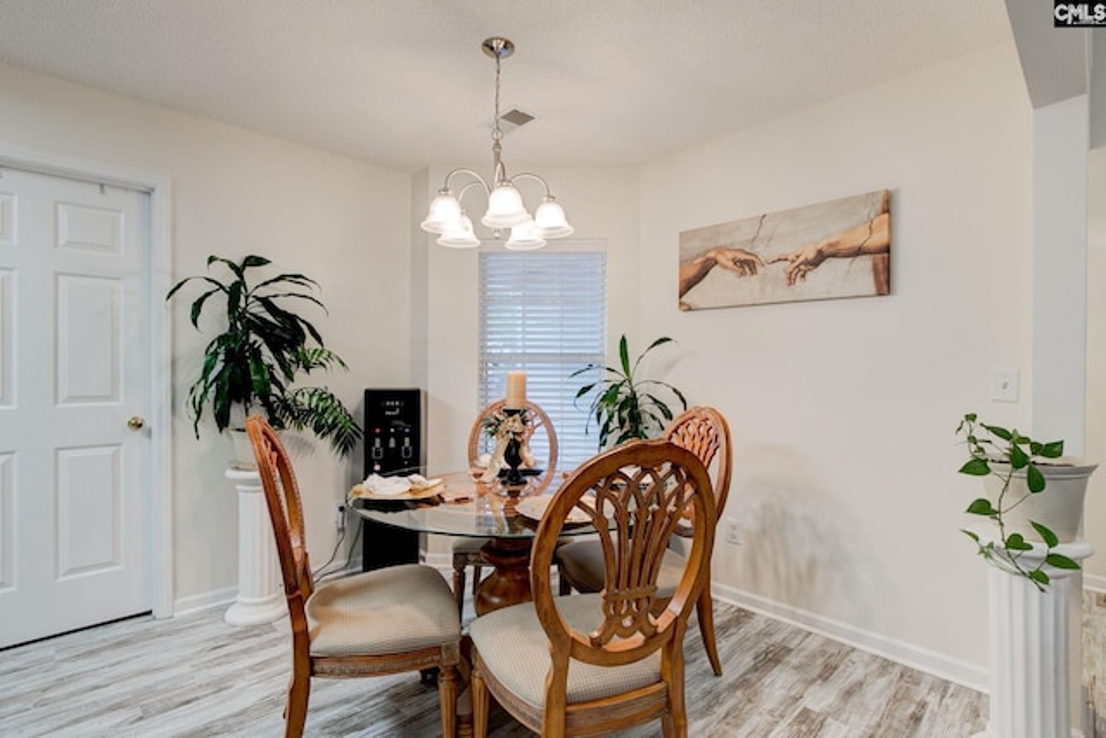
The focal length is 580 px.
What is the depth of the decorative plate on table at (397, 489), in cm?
203.7
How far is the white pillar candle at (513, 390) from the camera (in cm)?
217.4
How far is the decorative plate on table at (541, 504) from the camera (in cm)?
182.5
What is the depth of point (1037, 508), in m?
1.543
